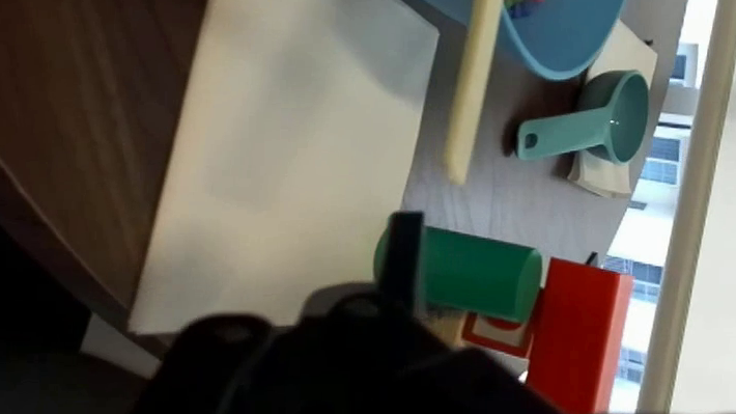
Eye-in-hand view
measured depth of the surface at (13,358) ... 103.9cm
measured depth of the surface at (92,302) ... 21.2cm
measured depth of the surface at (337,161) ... 27.4cm
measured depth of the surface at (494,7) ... 18.8cm
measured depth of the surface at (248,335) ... 11.3cm
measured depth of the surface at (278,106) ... 24.2cm
